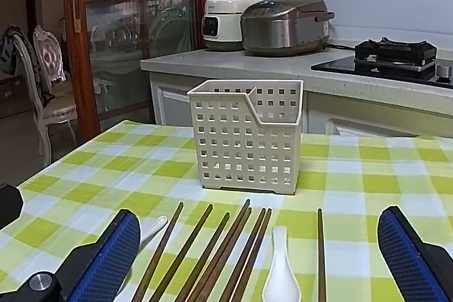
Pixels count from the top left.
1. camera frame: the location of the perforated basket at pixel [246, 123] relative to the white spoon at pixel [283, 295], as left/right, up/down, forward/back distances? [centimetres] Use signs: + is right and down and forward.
(-3.7, -15.5, 16.8)
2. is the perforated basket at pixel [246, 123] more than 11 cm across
yes
